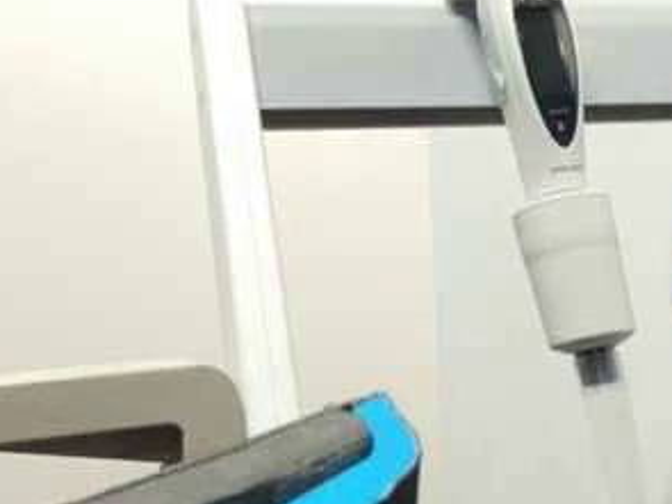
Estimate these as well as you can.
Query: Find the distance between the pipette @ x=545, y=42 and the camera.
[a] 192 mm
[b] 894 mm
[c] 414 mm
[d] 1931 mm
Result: [c] 414 mm
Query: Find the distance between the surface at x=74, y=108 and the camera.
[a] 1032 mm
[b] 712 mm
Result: [a] 1032 mm
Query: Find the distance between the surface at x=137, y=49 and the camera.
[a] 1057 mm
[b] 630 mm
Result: [a] 1057 mm
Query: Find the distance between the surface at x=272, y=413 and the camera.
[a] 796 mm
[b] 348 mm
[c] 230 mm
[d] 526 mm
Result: [b] 348 mm
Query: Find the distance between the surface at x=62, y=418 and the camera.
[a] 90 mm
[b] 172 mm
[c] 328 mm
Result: [c] 328 mm
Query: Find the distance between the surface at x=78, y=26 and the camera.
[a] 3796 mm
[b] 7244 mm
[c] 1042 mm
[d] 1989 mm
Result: [c] 1042 mm
